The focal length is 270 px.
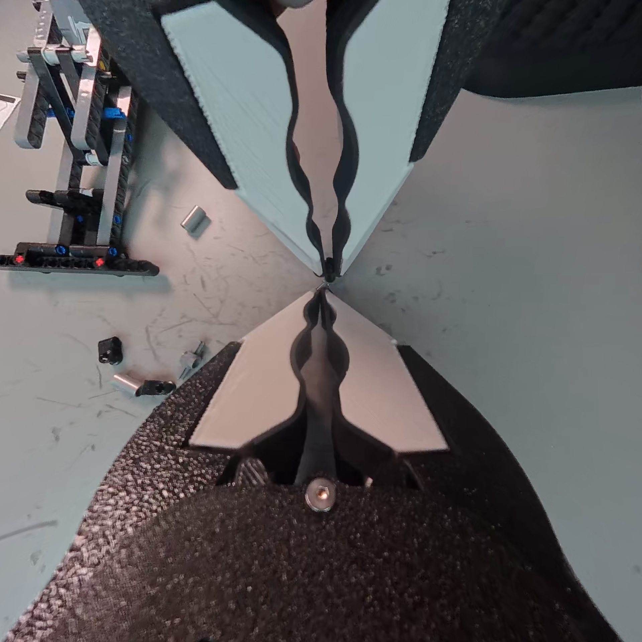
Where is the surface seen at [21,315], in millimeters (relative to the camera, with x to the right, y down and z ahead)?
(-183, -3, 164)

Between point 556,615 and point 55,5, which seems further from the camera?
point 55,5

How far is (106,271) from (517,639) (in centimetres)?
20.7

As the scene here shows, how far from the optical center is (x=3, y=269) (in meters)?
0.169

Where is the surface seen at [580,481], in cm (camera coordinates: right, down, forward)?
(12.5, 7.7, 12.9)

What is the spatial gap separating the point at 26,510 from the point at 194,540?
16.9 centimetres

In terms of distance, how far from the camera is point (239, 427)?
0.224ft

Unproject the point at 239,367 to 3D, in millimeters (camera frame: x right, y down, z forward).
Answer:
(-26, 15, 86)

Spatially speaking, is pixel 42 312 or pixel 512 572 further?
pixel 42 312

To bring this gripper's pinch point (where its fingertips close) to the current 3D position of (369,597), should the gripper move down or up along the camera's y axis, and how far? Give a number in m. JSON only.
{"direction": "down", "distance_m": 0.056}

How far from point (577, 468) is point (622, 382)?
5.1cm

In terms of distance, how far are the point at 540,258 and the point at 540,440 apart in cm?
10.1

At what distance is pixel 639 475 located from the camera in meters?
0.129

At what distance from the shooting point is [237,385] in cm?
8.0

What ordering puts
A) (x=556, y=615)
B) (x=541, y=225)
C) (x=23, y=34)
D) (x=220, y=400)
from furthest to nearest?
(x=23, y=34) > (x=541, y=225) > (x=220, y=400) > (x=556, y=615)

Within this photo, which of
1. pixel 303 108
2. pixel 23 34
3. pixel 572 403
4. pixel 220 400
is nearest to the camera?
pixel 220 400

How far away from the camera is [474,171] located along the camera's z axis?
0.174 metres

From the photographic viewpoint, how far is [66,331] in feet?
0.527

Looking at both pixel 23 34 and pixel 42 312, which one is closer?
pixel 42 312

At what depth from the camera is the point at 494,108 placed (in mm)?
185

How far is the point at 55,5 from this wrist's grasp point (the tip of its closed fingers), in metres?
0.223

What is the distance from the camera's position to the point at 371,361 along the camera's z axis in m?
0.089

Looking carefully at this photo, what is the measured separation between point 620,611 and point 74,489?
0.854 feet

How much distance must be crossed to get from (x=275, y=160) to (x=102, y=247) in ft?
0.433

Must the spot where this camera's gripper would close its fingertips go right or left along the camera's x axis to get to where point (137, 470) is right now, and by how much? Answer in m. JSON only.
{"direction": "left", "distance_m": 0.040}

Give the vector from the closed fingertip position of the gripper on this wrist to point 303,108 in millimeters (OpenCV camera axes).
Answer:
(-13, -138, 41)

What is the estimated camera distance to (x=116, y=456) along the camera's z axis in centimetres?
14.2
